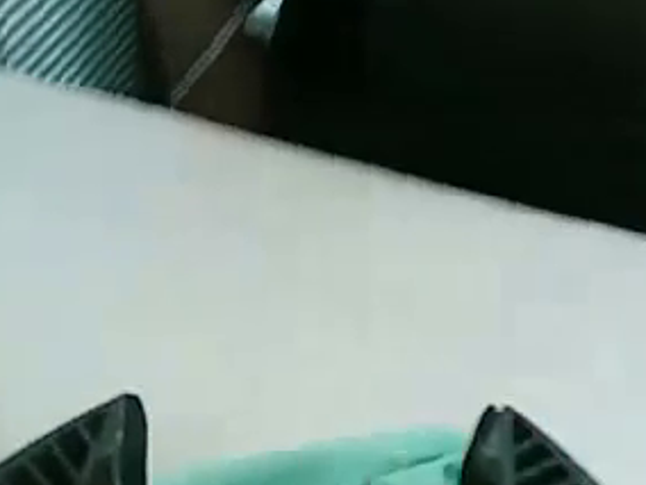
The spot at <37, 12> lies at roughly 1.130 m from the camera.
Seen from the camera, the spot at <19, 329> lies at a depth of 0.453 m.
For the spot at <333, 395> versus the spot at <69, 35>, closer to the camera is the spot at <333, 395>.
